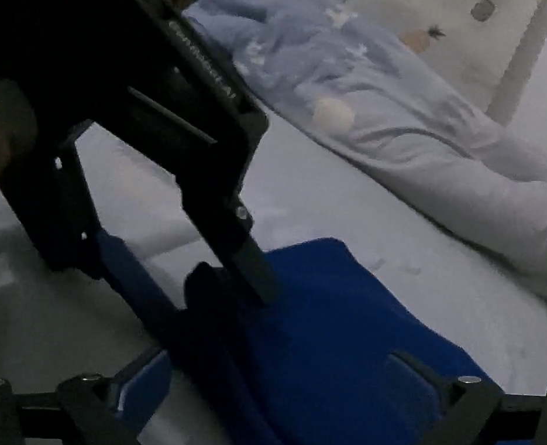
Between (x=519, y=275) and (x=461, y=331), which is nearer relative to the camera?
(x=461, y=331)

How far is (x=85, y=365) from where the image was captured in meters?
0.181

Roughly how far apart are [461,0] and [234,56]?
2.677 ft

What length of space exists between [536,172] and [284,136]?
0.628 metres

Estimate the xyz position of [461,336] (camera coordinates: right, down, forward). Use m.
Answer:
(0.196, 0.116, 0.414)

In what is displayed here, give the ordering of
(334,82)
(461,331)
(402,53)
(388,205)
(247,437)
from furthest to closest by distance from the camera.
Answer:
(402,53) > (334,82) > (388,205) > (461,331) > (247,437)

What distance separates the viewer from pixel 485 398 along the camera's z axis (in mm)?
79

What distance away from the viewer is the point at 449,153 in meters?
0.767

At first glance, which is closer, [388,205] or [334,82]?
[388,205]

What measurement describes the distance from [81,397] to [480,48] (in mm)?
1405

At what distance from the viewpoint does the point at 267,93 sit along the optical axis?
84.0 cm

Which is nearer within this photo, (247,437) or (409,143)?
(247,437)

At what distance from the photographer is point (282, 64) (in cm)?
83.5

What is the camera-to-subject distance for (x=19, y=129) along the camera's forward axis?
0.152 meters

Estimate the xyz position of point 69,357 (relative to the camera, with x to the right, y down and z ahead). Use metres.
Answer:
(-0.095, 0.061, 0.180)

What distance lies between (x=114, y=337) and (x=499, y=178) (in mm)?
757

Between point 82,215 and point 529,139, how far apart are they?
128.4 cm

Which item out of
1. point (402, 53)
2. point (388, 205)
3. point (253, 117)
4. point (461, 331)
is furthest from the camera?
point (402, 53)

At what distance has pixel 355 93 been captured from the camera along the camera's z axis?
0.809 m

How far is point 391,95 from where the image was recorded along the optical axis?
859mm

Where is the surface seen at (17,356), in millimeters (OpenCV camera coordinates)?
(-114, 57, 164)

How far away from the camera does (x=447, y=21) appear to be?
1197mm

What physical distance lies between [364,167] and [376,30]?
0.436 metres
